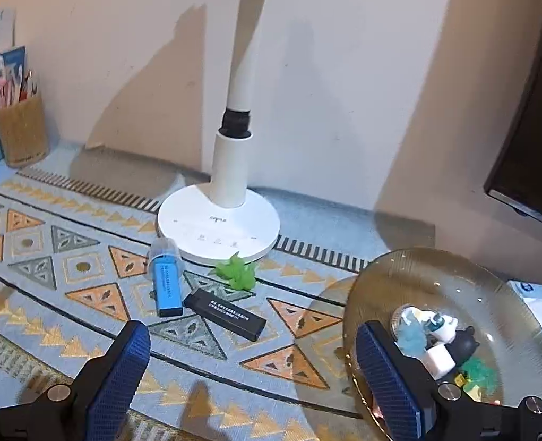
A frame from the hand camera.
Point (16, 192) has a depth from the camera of 0.405m.
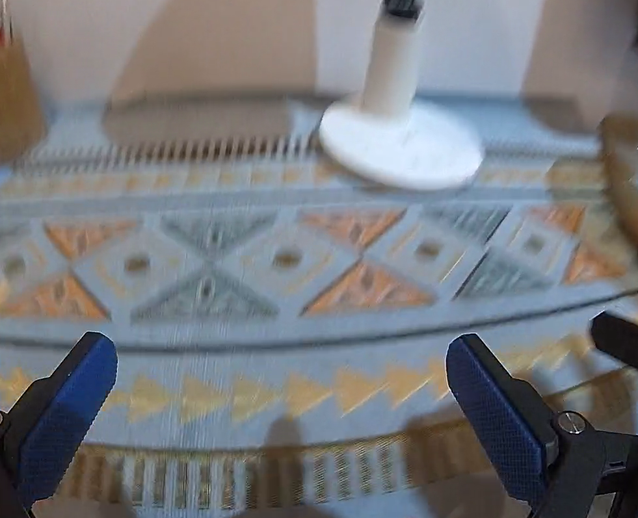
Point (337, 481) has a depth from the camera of 0.165m.
